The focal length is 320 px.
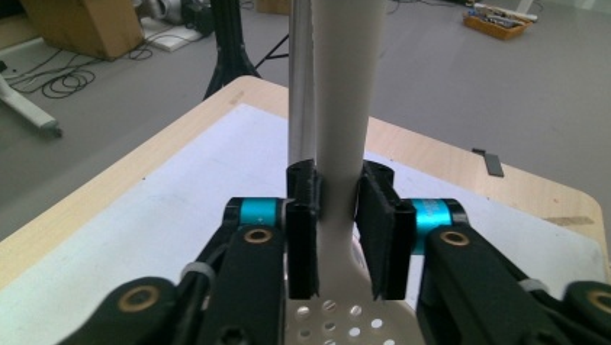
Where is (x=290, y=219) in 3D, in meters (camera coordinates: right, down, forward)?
(-0.003, 0.011, 0.076)

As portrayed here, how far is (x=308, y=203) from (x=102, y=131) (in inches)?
63.27

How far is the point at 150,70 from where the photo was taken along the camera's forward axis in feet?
5.806

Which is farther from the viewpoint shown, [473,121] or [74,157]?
[473,121]

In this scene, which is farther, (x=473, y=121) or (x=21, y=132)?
(x=473, y=121)

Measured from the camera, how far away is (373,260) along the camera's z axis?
0.083 meters

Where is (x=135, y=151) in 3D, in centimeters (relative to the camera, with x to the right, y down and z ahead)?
(-23.8, -2.9, 44.0)

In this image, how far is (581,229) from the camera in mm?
384

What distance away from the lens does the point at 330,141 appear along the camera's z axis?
8.8 centimetres

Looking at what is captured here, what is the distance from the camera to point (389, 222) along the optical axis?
0.242ft

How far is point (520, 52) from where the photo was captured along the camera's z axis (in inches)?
87.63

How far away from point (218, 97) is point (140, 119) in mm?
1117

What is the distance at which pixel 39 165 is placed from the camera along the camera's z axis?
1237mm

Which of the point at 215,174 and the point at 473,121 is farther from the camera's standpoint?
the point at 473,121

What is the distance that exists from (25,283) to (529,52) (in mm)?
2856

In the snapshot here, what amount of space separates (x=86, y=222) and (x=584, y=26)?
3677mm

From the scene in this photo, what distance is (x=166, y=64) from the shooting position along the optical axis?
1.819m
